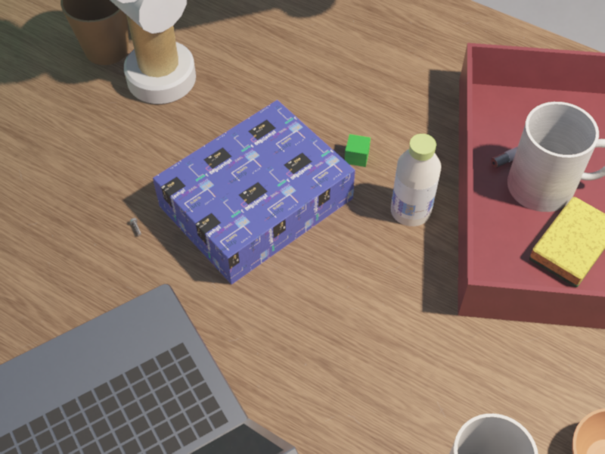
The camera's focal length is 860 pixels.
The battery at 504,157 — depth? I need it in cm. Digits only. 113.1
Tell me how far into the scene the surface at 569,102 sits, measured from the camera. I need it in cm. Digits only. 120.3
Is the bottle at 416,181 out past 47 cm from the camera? Yes
Let me know the depth of the surface at 603,118. I need it in cm. Digits only. 118.6
How much farther off is the cup at 98,34 than the surface at 473,286? I need it in cm. Digits only. 22.6
depth from camera for the surface at 262,30
I need it in cm. Digits only. 128.7
From this vantage point, how far off is the sponge at 572,242? I need it in cm. Digits only. 104.4
